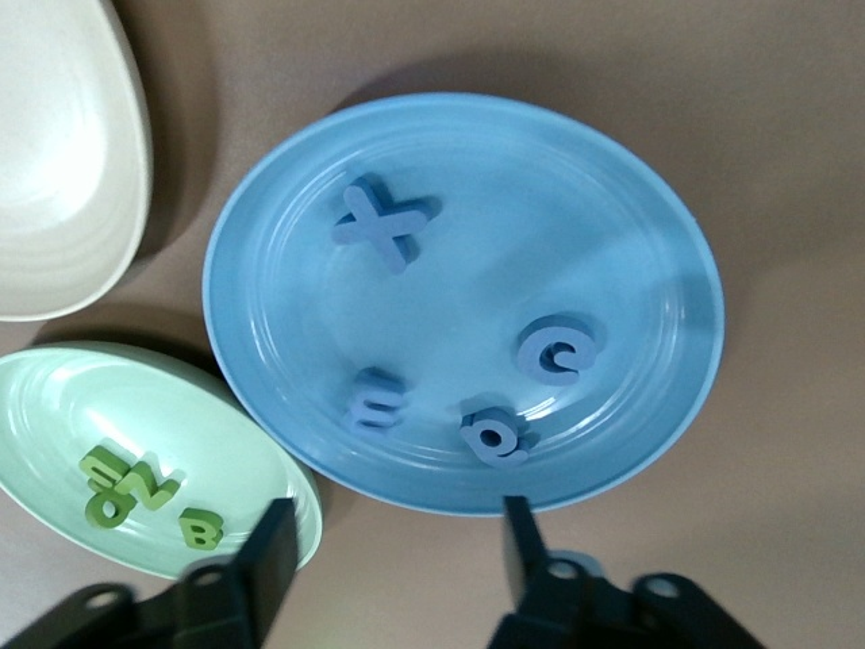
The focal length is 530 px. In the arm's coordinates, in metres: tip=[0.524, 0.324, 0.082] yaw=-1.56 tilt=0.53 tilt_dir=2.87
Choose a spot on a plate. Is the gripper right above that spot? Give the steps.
Plate: at (515, 338)
Where the gripper would land: (439, 354)
Error right in the picture ≈ 0.032 m
Error up in the picture ≈ 0.012 m
Picture right, in the arm's axes = (cos(yaw), sin(yaw)) = (cos(-1.56), sin(-1.56)) = (0.011, -1.000)
Picture up, in the arm's axes = (-sin(yaw), cos(yaw)) = (1.000, 0.011)
Move = error right · picture right + error up · picture up = 0.032 · (0.011, -1.000) + 0.012 · (1.000, 0.011) = (0.012, -0.032) m
Target = tip + move = (0.524, 0.324) + (0.012, -0.032) = (0.536, 0.292) m
Distance to move = √(0.012² + (-0.032)²) = 0.034 m
Lined up (within 0.02 m)? 0.034 ≥ 0.02, so no
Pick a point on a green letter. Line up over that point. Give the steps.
Green letter: at (199, 523)
Where the gripper would land: (439, 354)
Error right in the picture ≈ -0.152 m
Error up in the picture ≈ -0.148 m
Picture right, in the arm's axes = (cos(yaw), sin(yaw)) = (cos(-1.56), sin(-1.56)) = (0.011, -1.000)
Picture up, in the arm's axes = (-sin(yaw), cos(yaw)) = (1.000, 0.011)
Move = error right · picture right + error up · picture up = -0.152 · (0.011, -1.000) + (-0.148) · (1.000, 0.011) = (-0.150, 0.150) m
Target = tip + move = (0.524, 0.324) + (-0.150, 0.150) = (0.374, 0.474) m
Distance to move = √((-0.150)² + 0.150²) = 0.212 m
Lined up already (within 0.02 m)? 0.212 ≥ 0.02, so no
